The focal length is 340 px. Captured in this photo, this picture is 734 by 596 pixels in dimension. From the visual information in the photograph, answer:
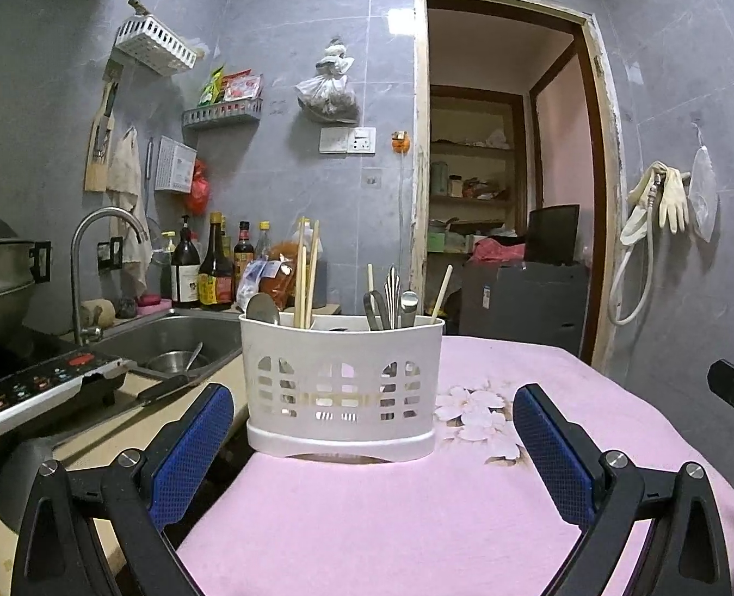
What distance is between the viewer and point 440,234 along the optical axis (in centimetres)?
209.3

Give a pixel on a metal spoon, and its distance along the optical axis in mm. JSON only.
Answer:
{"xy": [262, 308], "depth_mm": 313}

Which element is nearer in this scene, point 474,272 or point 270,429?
point 270,429

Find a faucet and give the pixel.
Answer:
(76, 273)

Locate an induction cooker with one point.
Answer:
[14, 392]

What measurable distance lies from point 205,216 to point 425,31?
39.02 inches

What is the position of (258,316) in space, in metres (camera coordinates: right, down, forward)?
(-0.104, 0.018, 0.309)

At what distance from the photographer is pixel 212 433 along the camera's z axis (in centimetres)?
9.2

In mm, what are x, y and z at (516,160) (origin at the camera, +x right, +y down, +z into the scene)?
(1027, -943, 2002)

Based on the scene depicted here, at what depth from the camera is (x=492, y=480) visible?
244mm

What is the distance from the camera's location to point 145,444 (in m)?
0.251

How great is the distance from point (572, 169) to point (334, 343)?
173.6cm

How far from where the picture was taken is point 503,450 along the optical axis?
28.6 centimetres

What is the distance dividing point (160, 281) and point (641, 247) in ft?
5.127

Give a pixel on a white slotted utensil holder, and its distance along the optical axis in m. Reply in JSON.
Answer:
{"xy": [342, 392], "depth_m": 0.272}

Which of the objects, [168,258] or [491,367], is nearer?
[491,367]

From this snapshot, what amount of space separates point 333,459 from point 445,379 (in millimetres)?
239

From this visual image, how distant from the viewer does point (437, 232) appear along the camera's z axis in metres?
2.104

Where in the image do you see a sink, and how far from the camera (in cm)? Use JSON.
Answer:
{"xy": [172, 343], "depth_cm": 75.7}

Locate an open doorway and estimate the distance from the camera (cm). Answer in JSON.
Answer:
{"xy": [504, 169], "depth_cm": 213.0}

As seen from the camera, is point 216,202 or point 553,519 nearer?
point 553,519

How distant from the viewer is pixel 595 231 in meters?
1.020

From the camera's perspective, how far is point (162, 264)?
83.3cm
